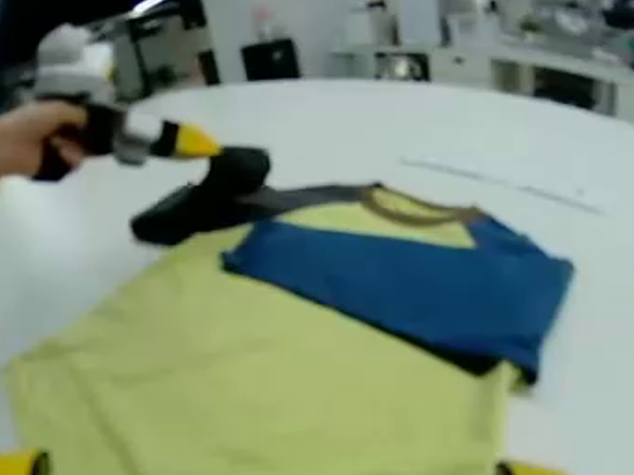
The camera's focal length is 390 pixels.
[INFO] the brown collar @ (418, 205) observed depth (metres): 0.418
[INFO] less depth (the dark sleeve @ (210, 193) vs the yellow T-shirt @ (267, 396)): yellow T-shirt
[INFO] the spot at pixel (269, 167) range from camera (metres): 0.400
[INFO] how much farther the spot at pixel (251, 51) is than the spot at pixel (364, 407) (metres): 2.387
